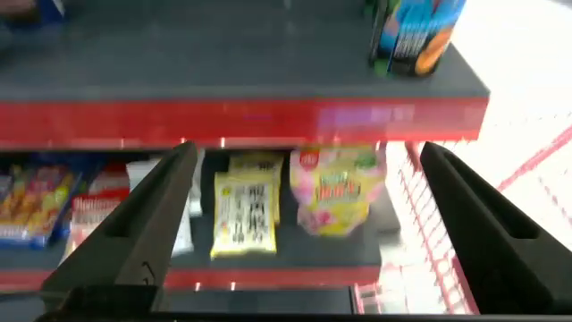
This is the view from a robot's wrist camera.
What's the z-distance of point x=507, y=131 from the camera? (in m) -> 0.546 meters from the camera.
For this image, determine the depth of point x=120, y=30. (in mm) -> 333 millimeters or so.
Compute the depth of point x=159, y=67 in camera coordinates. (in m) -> Approximately 0.280 meters.
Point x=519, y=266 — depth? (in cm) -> Roughly 7.1 centimeters from the viewpoint.
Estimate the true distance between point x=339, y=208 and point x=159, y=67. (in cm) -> I get 39.4 centimeters.
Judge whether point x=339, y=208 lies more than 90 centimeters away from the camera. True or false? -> false
